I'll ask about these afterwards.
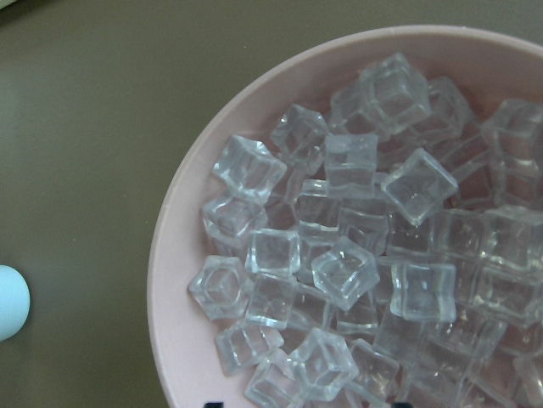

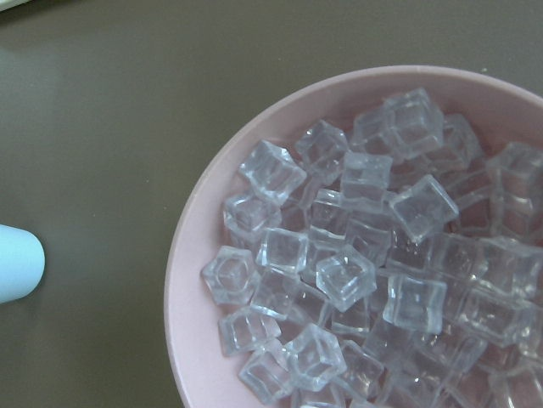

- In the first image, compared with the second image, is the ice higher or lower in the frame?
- higher
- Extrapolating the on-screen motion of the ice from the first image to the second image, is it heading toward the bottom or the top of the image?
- the bottom
